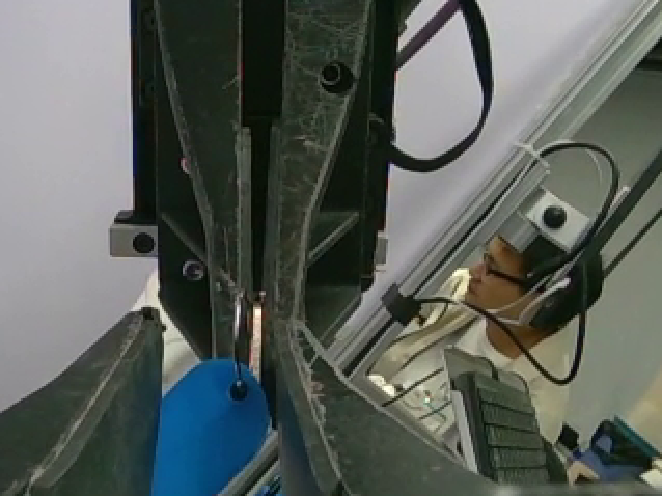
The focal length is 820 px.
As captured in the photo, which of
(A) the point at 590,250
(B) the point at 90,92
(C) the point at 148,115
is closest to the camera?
(C) the point at 148,115

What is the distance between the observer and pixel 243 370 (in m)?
0.150

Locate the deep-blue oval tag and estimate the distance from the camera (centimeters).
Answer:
(200, 445), 14.5 centimeters

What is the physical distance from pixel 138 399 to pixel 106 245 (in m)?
0.713

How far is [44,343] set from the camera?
2.671ft

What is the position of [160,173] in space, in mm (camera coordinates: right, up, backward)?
(-45, 20, -211)

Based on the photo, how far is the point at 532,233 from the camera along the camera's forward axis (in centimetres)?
83.6

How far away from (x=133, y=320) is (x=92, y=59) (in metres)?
0.669

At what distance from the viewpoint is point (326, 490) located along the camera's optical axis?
0.075 m

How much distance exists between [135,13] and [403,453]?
16.0 centimetres

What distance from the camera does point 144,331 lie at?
13.0 cm

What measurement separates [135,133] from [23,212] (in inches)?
23.74

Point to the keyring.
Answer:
(241, 337)

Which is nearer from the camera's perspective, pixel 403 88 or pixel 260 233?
pixel 260 233

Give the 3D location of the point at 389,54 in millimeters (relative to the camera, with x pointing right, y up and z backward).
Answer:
(16, 53, -227)

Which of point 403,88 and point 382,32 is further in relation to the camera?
point 403,88

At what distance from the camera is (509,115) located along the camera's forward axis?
841mm

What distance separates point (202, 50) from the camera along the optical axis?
18.8 centimetres

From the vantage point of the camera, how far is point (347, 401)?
102 mm
